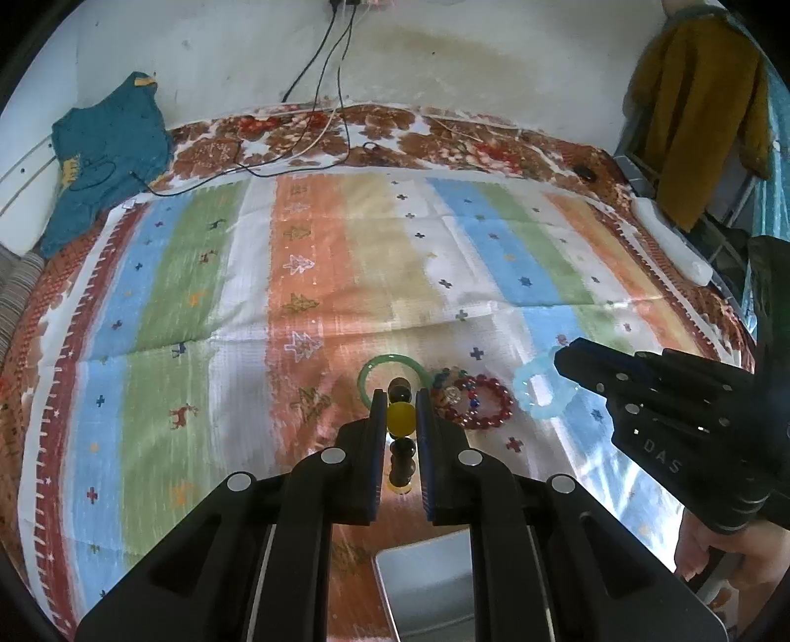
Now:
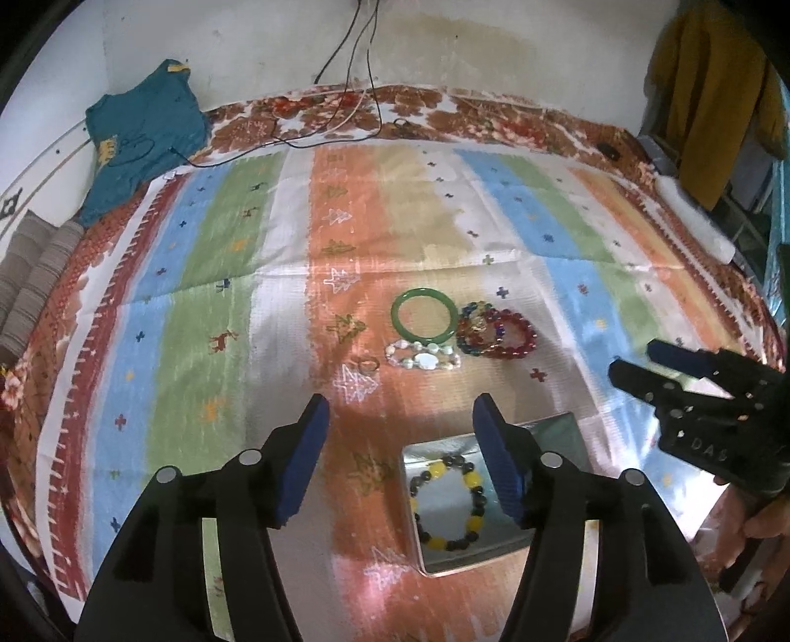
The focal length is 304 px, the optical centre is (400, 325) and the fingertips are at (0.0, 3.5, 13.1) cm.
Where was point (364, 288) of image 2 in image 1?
[328, 356]
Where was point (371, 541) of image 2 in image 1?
[352, 620]
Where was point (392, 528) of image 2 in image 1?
[371, 606]
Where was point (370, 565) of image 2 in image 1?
[354, 639]
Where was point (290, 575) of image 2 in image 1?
out of view
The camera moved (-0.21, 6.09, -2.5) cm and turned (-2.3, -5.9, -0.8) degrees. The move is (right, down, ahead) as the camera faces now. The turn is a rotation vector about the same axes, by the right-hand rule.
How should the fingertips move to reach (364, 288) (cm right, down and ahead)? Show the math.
Same point in image 1: (328, 356)
Lens distortion: small
Without the rotation = (328, 356) rotated by (2.3, 5.9, 0.8) degrees = (360, 342)
Disparity in y = 342 - 288 = 54 px
Pixels from centre = 342 - 325 = 17 px
Depth = (focal length * move down - pixels from centre * move ahead) / disparity = (304 * 6.09 - 17 * (-2.5)) / 54 = (1851.36 - (-42.5)) / 54 = 1893.86 / 54 = 35.1 cm
Right of the camera = (x - centre x) * depth / focal length = (364 - 400) * 35.1 / 304 = -4.2 cm
Down from the camera = (y - centre y) * depth / focal length = (288 - 325) * 35.1 / 304 = -4.3 cm
From the fingertips = (right, down, depth) - fingertips = (-4.2, -4.3, 35.1) - (0.0, 3.5, 13.1) = (-4.2, -7.8, 22.0) cm
Between the fingers? no
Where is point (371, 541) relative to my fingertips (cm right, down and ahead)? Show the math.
Same point in image 1: (352, 620)
Lens distortion: too large to triangulate
Depth by eye ~ 19.0 cm
Right of the camera ~ -2.2 cm
Down from the camera ~ 16.5 cm
From the fingertips = (right, down, depth) - fingertips = (-2.2, 16.5, 19.0) - (0.0, 3.5, 13.1) = (-2.2, 13.0, 5.9) cm
Between the fingers? no
